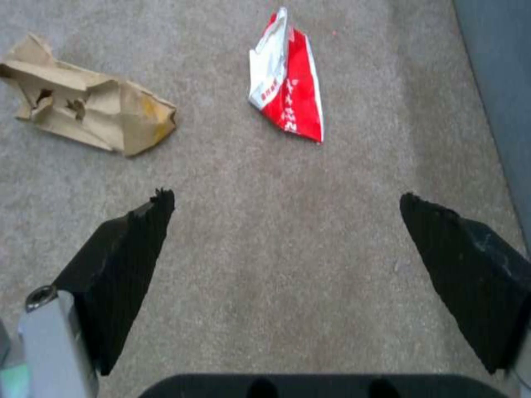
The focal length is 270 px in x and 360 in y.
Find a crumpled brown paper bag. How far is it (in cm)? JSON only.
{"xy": [88, 108], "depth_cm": 29.2}
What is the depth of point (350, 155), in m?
0.36
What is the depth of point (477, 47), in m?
0.43
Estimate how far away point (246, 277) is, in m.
0.28
